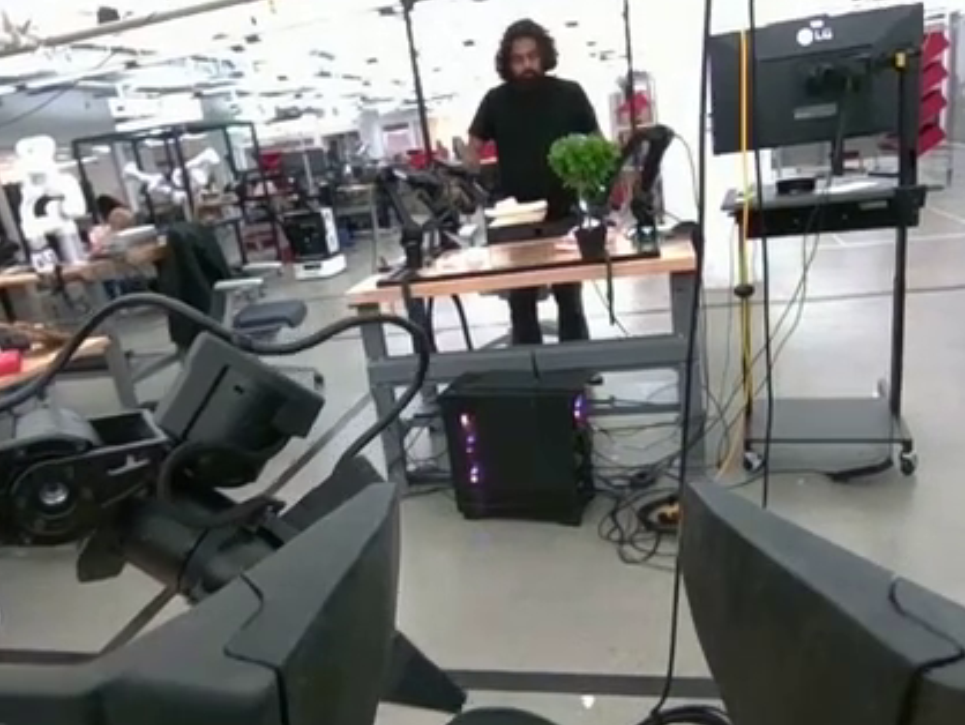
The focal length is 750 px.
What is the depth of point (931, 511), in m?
2.35
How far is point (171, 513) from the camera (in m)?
0.38
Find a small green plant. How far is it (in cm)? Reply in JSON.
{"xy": [582, 153], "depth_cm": 247.0}
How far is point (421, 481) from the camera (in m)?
2.98
